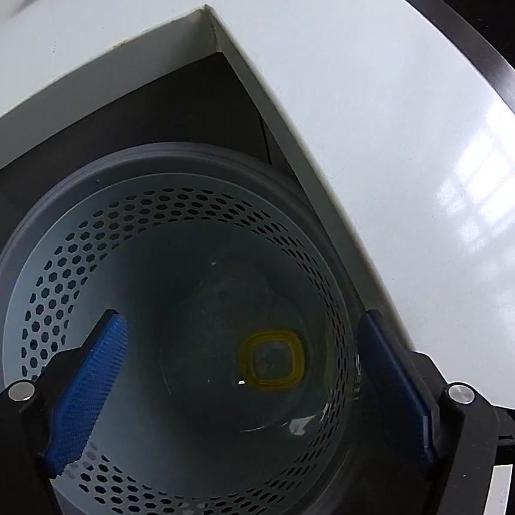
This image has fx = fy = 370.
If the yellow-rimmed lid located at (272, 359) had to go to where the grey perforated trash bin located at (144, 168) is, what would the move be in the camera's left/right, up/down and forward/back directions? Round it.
Left 4 inches, then up 7 inches, then back 7 inches.

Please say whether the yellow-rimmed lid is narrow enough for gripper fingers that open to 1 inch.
No.

